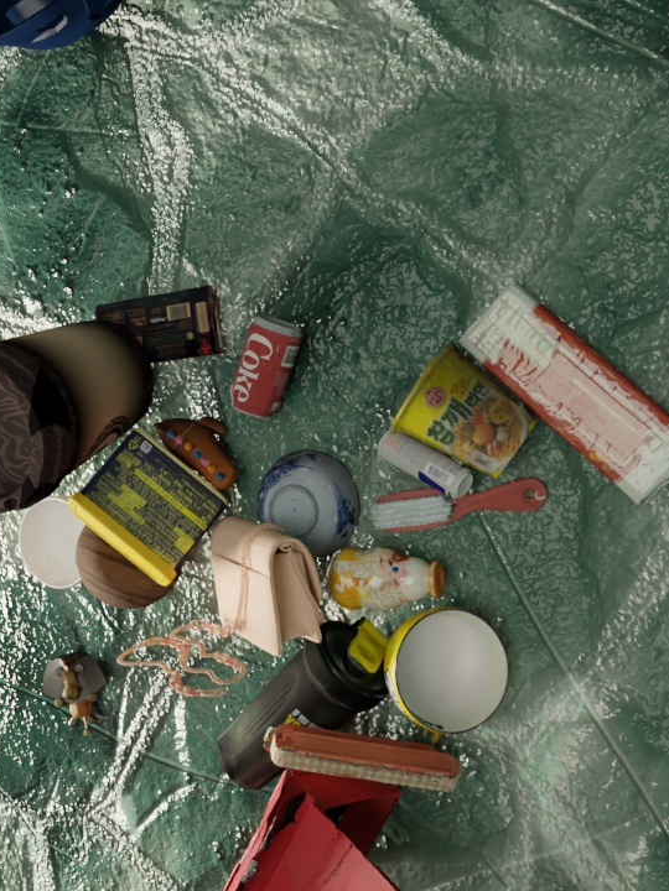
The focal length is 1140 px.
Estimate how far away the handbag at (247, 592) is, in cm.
110.7
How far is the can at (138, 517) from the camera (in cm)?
119.4
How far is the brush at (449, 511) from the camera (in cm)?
109.4
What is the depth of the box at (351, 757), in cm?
109.7
